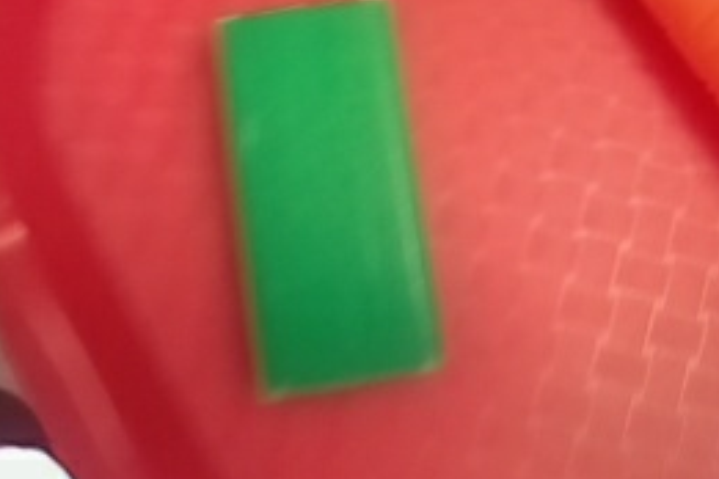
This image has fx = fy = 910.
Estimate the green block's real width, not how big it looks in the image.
Roughly 2.9 cm.

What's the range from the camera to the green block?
14.7 cm or so.

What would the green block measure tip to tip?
6.1 cm.

